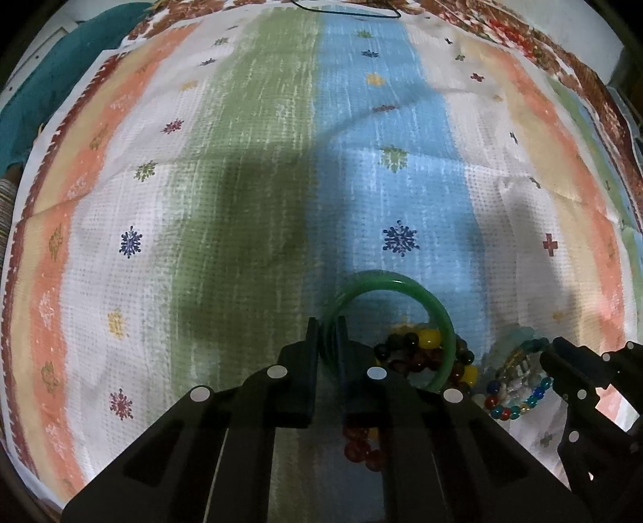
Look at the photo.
| pixel (273, 322) z distance from camera | 13 centimeters. |
| depth at pixel (357, 237) | 14 centimeters. |
| pixel (212, 337) camera depth | 12 centimeters. |
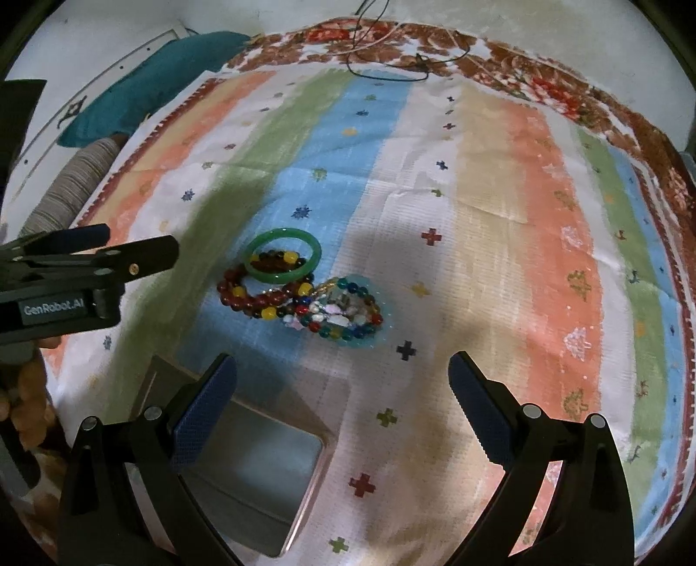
| pixel (497, 289) z distance from camera | 23 centimeters. |
| depth at pixel (487, 238) | 25 centimeters. |
| pixel (299, 113) camera depth | 39 centimeters. |
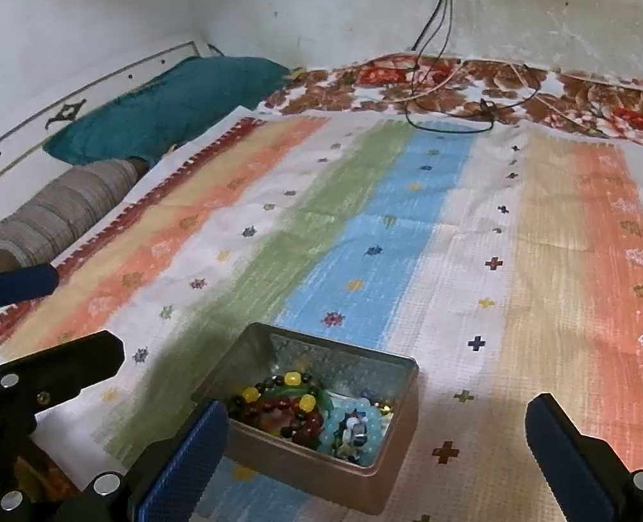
| pixel (309, 263) z distance from camera | 47 centimeters. |
| depth at pixel (192, 46) | 122 centimeters. |
| pixel (493, 38) camera depth | 87 centimeters. |
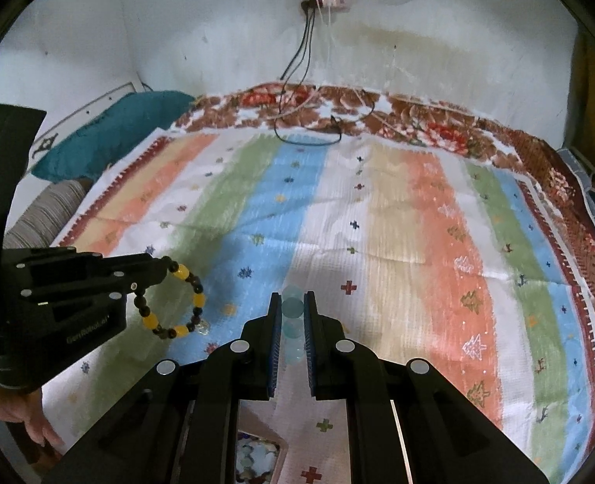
| pixel (367, 345) z distance from camera | 25 centimeters. |
| depth at pixel (239, 94) | 82 centimeters. |
| pixel (343, 320) camera depth | 27 centimeters. |
